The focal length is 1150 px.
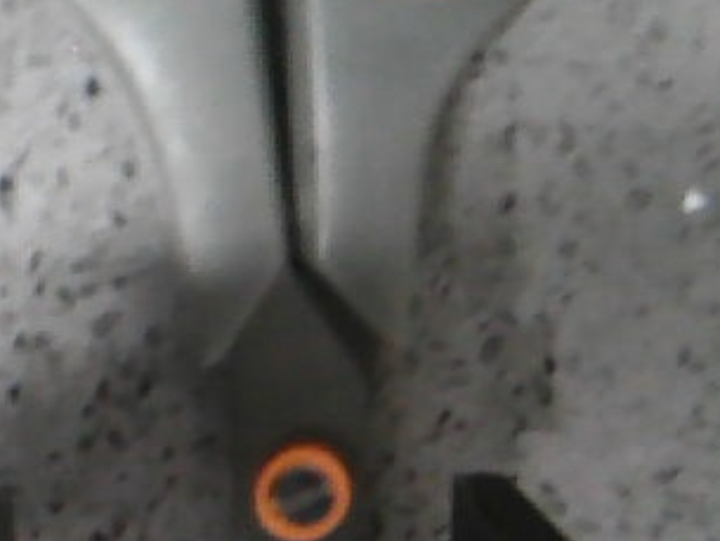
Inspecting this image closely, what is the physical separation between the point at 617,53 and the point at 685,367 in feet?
0.126

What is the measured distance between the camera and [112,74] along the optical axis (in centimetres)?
12.4

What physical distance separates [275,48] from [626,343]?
0.182 feet

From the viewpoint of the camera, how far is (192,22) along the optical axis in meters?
0.114

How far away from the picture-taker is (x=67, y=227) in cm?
12.6

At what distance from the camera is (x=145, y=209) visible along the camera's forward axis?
127mm

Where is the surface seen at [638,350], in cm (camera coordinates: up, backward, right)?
(-0.9, -14.2, 3.3)

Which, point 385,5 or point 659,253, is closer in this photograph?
point 385,5

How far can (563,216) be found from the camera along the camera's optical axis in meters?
0.138

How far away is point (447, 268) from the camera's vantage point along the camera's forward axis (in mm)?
136

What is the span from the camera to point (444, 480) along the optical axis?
0.140m

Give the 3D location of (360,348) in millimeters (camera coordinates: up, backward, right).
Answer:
(-8, -127, 0)

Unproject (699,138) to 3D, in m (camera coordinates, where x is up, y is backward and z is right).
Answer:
(0.015, -0.139, 0.039)

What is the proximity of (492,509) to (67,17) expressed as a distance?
0.067 metres

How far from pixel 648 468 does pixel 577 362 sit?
0.054ft

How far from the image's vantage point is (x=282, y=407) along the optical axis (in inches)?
4.97

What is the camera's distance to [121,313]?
129mm

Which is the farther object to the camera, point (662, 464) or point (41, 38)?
point (662, 464)
